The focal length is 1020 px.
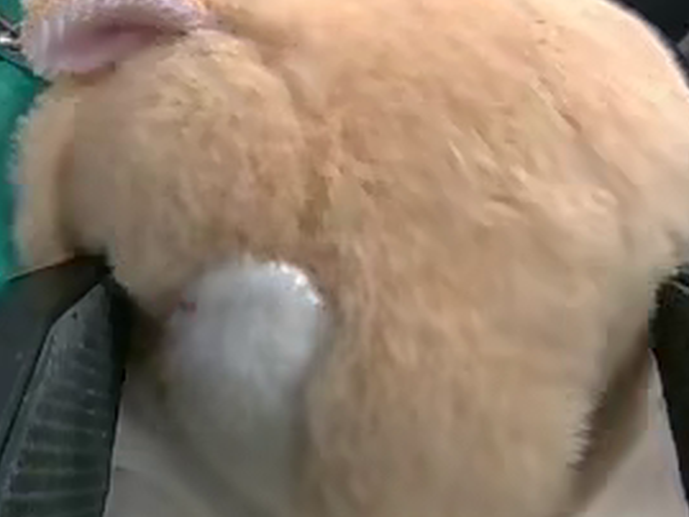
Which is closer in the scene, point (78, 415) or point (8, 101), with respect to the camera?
point (78, 415)

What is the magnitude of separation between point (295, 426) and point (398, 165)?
25 mm

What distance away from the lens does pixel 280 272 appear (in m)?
0.09

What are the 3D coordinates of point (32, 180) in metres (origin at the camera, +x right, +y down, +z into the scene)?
(-0.031, -0.008, 0.099)

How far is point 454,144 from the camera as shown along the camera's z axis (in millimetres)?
89

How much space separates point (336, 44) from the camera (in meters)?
0.09

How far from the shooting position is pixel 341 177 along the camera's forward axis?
8.9 cm

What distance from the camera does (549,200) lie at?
90mm

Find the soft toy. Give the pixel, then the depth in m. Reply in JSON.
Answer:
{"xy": [372, 277], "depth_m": 0.087}

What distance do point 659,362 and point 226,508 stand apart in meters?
0.04

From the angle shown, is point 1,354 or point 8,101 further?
point 8,101

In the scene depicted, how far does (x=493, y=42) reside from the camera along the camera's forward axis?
9.3 cm

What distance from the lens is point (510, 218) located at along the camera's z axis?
8.9cm

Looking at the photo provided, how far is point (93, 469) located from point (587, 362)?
0.145ft

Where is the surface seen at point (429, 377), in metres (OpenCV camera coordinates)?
(0.007, 0.010, 0.087)

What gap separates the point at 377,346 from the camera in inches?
3.41
